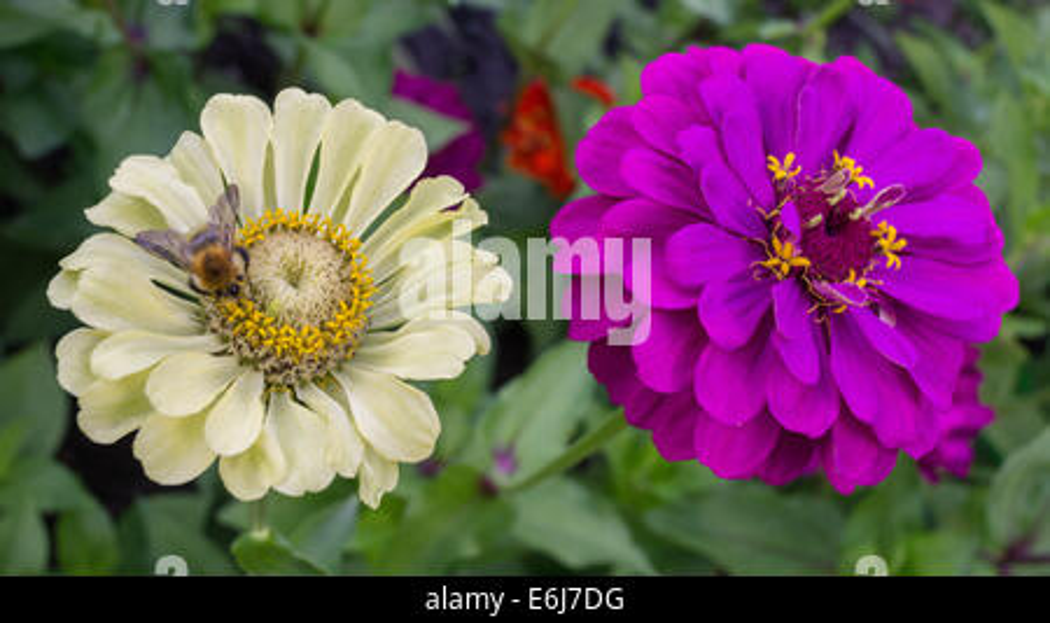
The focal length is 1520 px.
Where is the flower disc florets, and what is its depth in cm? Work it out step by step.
Location: (295, 297)
Opposite edges: (269, 383), (318, 218)
Apparent size = sqrt((318 - 269)^2 + (383 - 218)^2) = 172 px
True size: about 2.7 cm
Distance from the camera = focal length * true size / apparent size = 1520 * 2.7 / 172 = 23.9 cm
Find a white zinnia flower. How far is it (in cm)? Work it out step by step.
Location: (290, 304)
Opposite edges: (80, 407), (472, 201)
Apparent size = sqrt((472 - 80)^2 + (407 - 201)^2) = 443 px
True size: about 6.8 cm
Distance from the camera = focal length * true size / apparent size = 1520 * 6.8 / 443 = 23.3 cm
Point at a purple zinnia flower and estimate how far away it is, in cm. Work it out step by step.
Location: (789, 269)
Opposite edges: (645, 73), (953, 470)
Apparent size = sqrt((953 - 645)^2 + (470 - 73)^2) = 502 px
True size: about 8.0 cm
Distance from the camera = focal length * true size / apparent size = 1520 * 8.0 / 502 = 24.2 cm
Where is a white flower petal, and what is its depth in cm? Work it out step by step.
Location: (439, 285)
Opposite edges: (372, 309), (500, 267)
Apparent size = sqrt((500 - 372)^2 + (309 - 267)^2) = 135 px
True size: about 2.1 cm
Distance from the camera = focal length * true size / apparent size = 1520 * 2.1 / 135 = 23.6 cm
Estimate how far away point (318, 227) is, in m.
0.247
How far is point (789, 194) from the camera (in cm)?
25.1
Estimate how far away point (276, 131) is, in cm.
24.0
